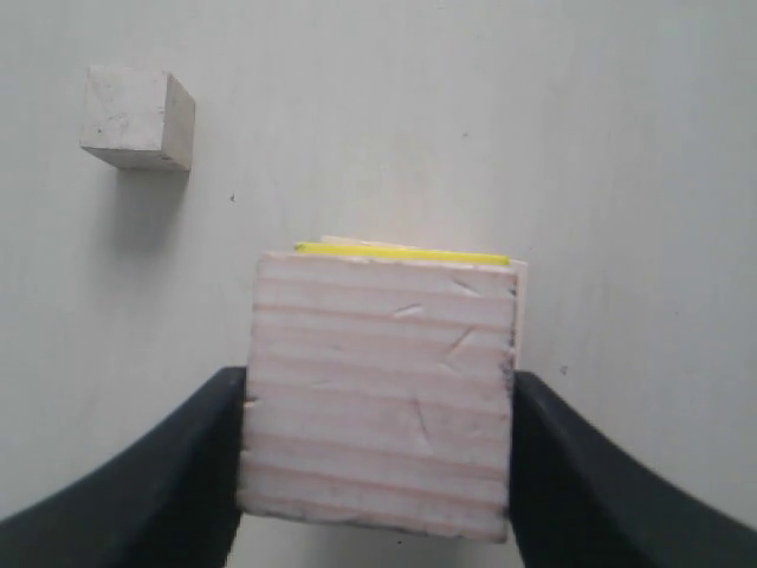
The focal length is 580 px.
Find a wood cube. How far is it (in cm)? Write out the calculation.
Location: (380, 407)
Edge pixels: (371, 526), (387, 260)
Span in the image = sqrt((387 - 371)**2 + (526 - 260)**2) = 266 px
Physical span ~ 4.9 cm
Distance from the camera = focal length * physical span / span in the image = 580 * 4.9 / 266 = 10.7 cm
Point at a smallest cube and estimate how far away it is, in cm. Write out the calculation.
Location: (137, 127)
Edge pixels: (134, 168), (143, 72)
Span in the image = sqrt((143 - 134)**2 + (168 - 72)**2) = 96 px
Physical span ~ 4.9 cm
Distance from the camera = focal length * physical span / span in the image = 580 * 4.9 / 96 = 29.6 cm
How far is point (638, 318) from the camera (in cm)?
29.6
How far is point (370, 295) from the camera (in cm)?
11.3
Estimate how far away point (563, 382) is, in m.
0.29
